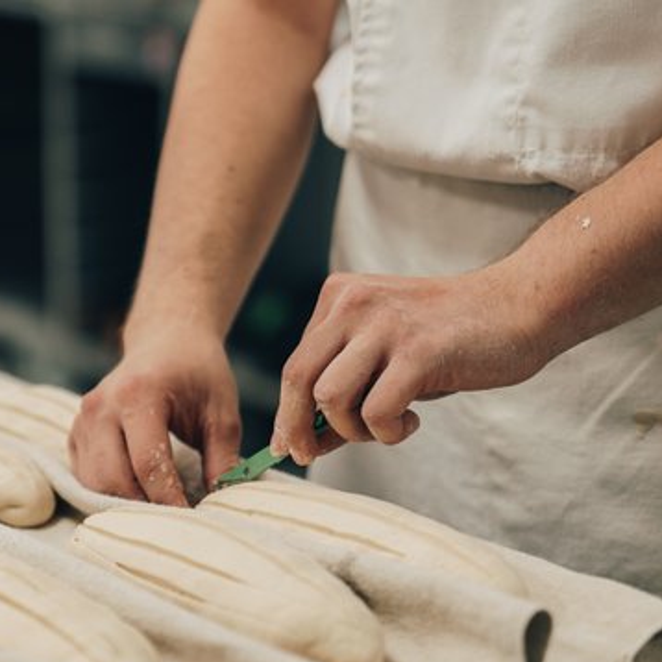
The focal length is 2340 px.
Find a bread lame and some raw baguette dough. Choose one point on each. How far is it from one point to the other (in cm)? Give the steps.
Bread lame: at (263, 459), depth: about 149.3 cm
Raw baguette dough: at (368, 529), depth: about 136.8 cm
Difference across the image: about 7.0 cm
Depth difference = 149.3 - 136.8 = 12.5 cm
Straight-line distance = sqrt(difference across the image^2 + depth difference^2) = sqrt(7.0^2 + 12.5^2) = 14.3 cm
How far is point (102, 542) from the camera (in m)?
1.372
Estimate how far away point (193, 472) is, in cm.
155.1
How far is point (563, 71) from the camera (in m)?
1.537
